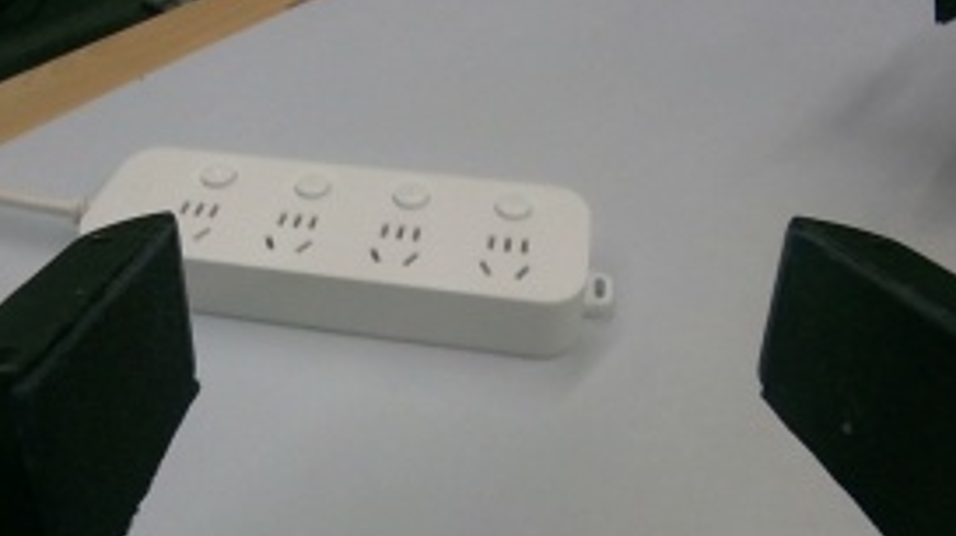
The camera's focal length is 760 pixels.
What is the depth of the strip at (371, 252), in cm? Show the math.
Actual size ≈ 21.7 cm
Edge pixels: (81, 222), (607, 277)
Size in pixels = √((607 − 81)² + (277 − 222)²) = 529 px
Distance = focal length × actual size / size in pixels = 760 × 21.7 / 529 = 31.2 cm
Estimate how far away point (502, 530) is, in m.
0.247
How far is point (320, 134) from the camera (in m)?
0.404
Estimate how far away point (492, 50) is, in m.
0.461
